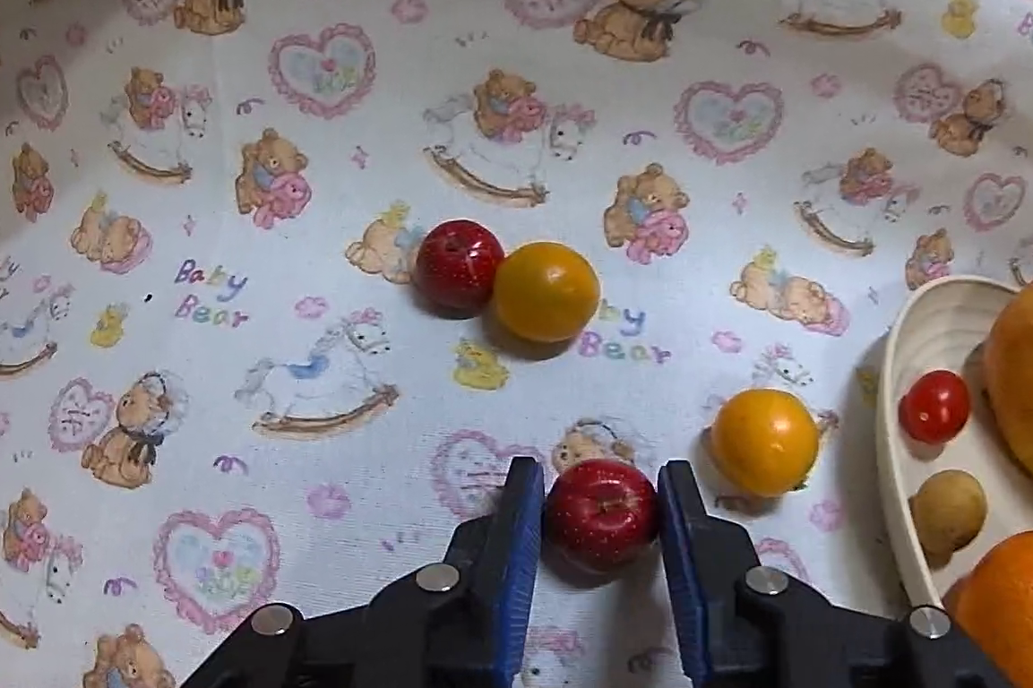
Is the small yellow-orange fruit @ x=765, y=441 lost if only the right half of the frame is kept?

no

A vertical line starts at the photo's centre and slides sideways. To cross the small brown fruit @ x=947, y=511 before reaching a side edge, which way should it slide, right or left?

right

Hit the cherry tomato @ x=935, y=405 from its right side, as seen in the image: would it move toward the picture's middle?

yes

